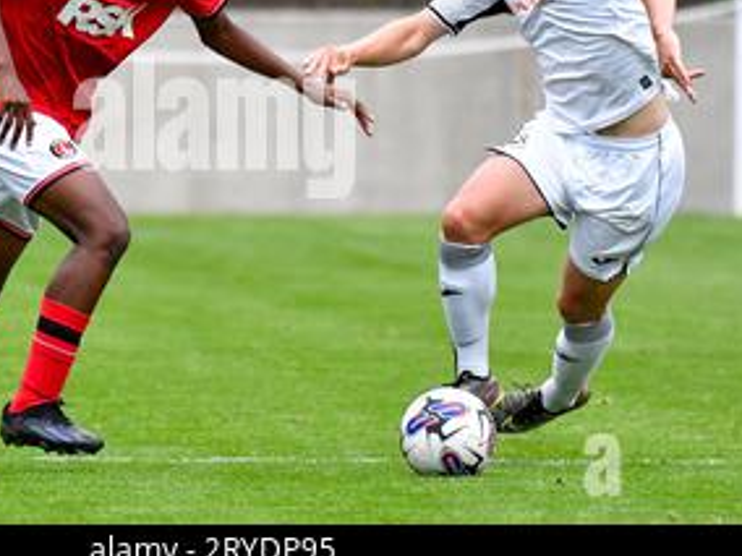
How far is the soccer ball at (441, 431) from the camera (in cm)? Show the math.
Endpoints: (400, 429), (495, 429)
True span ≈ 30.7 cm
Span in the image = 495 − 400 = 95 px
Focal length ≈ 5310 px
Distance from the camera = focal length × true span / span in the image = 5310 × 30.7 / 95 = 1716.0 cm
